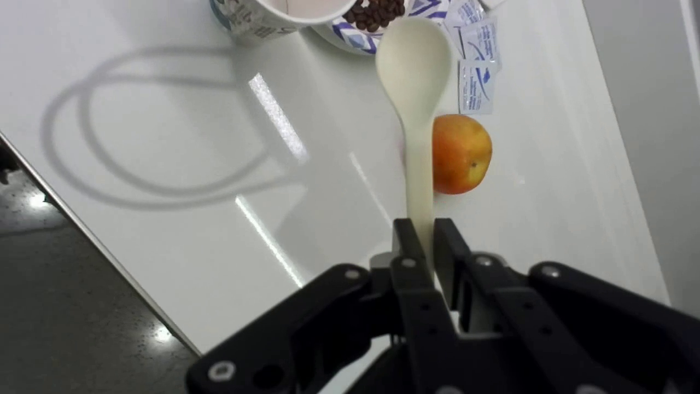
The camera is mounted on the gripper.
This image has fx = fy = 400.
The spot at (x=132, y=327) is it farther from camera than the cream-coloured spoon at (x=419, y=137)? Yes
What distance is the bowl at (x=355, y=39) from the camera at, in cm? ~31.9 cm
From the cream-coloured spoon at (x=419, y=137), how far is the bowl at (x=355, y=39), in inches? ~6.8 in
